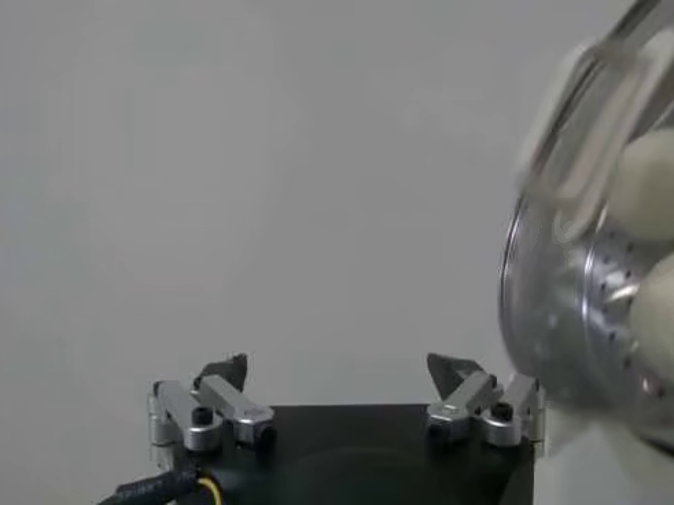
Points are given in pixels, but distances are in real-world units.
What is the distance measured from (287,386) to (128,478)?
30.3 centimetres

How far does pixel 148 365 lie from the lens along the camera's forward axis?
25.39 inches

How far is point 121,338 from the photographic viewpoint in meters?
0.642

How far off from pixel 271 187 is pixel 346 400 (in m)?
0.314

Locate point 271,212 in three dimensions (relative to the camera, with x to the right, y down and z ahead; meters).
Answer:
(-0.089, -0.053, 0.600)

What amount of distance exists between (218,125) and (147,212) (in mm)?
157

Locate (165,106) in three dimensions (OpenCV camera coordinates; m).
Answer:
(-0.231, -0.196, 0.596)

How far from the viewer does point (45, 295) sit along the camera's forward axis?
0.642 meters

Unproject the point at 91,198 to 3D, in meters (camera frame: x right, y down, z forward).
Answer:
(-0.350, -0.077, 0.624)

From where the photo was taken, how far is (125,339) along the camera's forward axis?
0.641 m

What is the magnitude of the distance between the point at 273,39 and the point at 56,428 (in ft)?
2.151

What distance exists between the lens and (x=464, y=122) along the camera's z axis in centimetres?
56.8

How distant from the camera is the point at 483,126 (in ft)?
1.864

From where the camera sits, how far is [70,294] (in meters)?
0.638

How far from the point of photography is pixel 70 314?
0.642 metres

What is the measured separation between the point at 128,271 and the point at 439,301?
43.6 cm

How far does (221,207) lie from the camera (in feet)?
1.988

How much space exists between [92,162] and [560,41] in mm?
620
